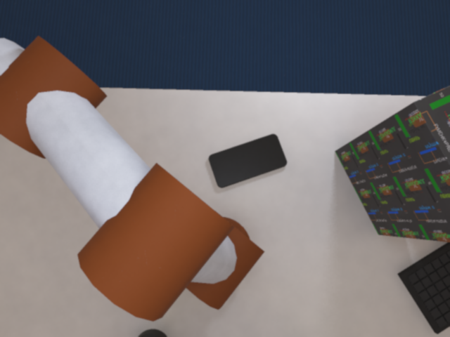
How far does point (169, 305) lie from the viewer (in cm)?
27.9

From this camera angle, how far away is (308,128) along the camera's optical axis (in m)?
0.707

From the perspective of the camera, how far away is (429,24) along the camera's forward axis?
150.8 cm

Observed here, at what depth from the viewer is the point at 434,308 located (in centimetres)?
63.2

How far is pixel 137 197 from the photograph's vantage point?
0.270m

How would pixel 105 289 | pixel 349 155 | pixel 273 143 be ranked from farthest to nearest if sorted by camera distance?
pixel 273 143, pixel 349 155, pixel 105 289

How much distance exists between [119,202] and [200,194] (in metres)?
0.410

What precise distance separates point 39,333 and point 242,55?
1283 mm

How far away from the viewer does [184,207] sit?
0.842 feet

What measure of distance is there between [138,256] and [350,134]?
23.12 inches

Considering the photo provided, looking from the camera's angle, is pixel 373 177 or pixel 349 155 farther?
pixel 349 155

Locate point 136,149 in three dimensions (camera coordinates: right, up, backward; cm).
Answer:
(-19.2, 4.1, -70.1)

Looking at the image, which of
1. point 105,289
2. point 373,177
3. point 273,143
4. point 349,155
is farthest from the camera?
point 273,143

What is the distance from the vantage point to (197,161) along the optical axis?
69.7 cm

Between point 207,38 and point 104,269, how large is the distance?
4.674ft

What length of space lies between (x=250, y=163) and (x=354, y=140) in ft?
0.689

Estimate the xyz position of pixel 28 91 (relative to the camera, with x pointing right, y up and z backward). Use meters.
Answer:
(-0.203, 0.080, -0.332)

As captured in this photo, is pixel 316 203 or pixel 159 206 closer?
pixel 159 206

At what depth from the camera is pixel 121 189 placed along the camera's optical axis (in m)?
0.282

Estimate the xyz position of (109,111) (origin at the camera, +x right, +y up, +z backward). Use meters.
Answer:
(-0.257, 0.127, -0.715)

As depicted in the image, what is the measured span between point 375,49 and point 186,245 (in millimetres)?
1555

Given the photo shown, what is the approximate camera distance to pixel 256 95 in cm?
72.0
